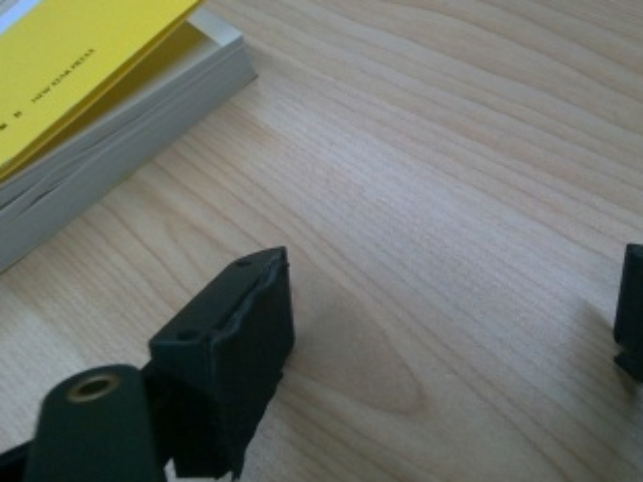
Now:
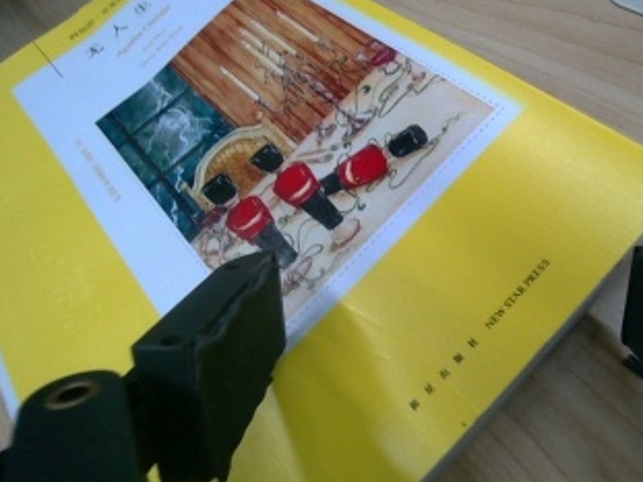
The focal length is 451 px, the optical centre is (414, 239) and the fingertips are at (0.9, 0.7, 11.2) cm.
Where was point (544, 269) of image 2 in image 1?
[90, 56]
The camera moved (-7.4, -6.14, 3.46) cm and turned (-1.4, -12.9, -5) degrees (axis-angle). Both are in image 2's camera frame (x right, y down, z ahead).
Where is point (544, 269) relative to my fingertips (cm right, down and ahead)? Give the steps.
Match in image 1: (90, 56)
Lens distortion: small
Without the rotation = (90, 56) rotated by (1.4, 12.9, 5) degrees = (237, 45)
Parallax in x = 237 - 544 = -307 px
Pixels from centre = 237 - 414 = -177 px
Depth = (focal length * move right - pixels from centre * move ahead) / parallax = (451 * (-7.4) - (-177) * 3.46) / (-307) = (-3337.4 - (-612.42)) / (-307) = -2724.98 / (-307) = 8.9 cm
Right of the camera = (x - centre x) * depth / focal length = (544 - 414) * 8.9 / 451 = 2.6 cm
Down from the camera = (y - centre y) * depth / focal length = (269 - 239) * 8.9 / 451 = 0.6 cm
Offset = (right, down, depth) - fingertips = (2.6, 0.6, 8.9) - (0.9, 0.7, 11.2) = (1.7, -0.1, -2.3) cm
Between the fingers? yes
